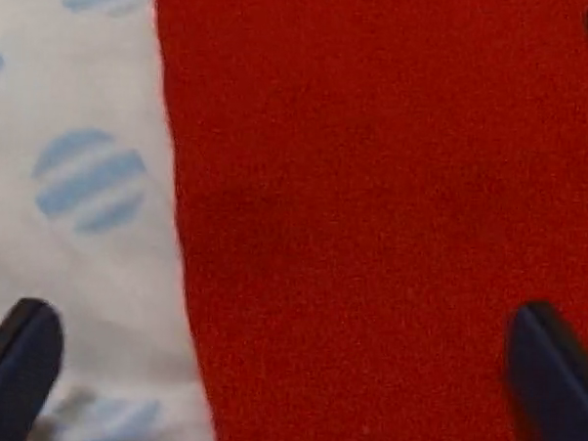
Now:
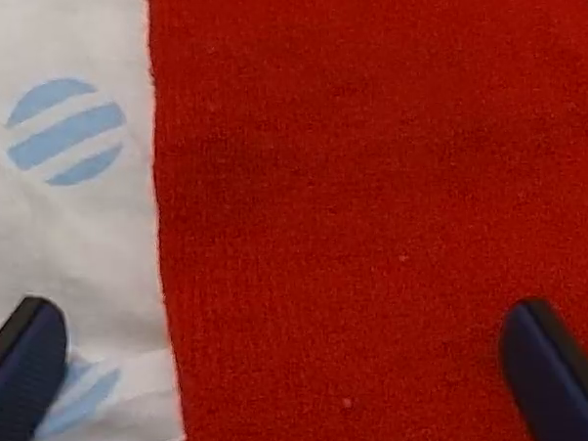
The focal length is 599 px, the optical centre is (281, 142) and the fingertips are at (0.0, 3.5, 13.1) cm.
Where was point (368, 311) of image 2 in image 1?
[383, 343]
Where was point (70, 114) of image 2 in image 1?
[93, 164]
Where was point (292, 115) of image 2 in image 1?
[303, 160]
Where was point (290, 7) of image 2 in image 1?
[296, 53]
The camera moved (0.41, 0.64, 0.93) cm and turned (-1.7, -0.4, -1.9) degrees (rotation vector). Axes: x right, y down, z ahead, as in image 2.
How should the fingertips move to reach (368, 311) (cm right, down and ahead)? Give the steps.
Match in image 1: (383, 343)
Lens distortion: too large to triangulate
Depth by eye ≈ 11.5 cm
Right of the camera ≈ 1.7 cm
Down from the camera ≈ 3.4 cm
Offset = (right, down, depth) − fingertips = (1.7, 3.4, 11.5) − (0.0, 3.5, 13.1) = (1.7, -0.1, -1.6) cm
Between the fingers? yes
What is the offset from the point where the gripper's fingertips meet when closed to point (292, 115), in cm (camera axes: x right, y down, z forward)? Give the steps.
Match in image 1: (303, 160)
Lens distortion: small
With the camera's turn undone = (303, 160) rotated by (1.7, 0.4, 1.9) degrees = (307, 143)
Disparity in y = 143 − 115 = 28 px
Pixels from centre = 143 − 142 = 1 px
Depth = (focal length × move down − pixels from centre × move ahead) ÷ disparity = (599 × 0.64 − 1 × 0.93) ÷ 28 = (383.36 − 0.93) ÷ 28 = 382.43 ÷ 28 = 13.7 cm
Right of the camera = (x − centre x) × depth ÷ focal length = (292 − 281) × 13.7 ÷ 599 = 0.3 cm
Down from the camera = (y − centre y) × depth ÷ focal length = (115 − 142) × 13.7 ÷ 599 = -0.6 cm
Offset = (right, down, depth) − fingertips = (0.3, -0.6, 13.7) − (0.0, 3.5, 13.1) = (0.3, -4.1, 0.6) cm
Between the fingers? no
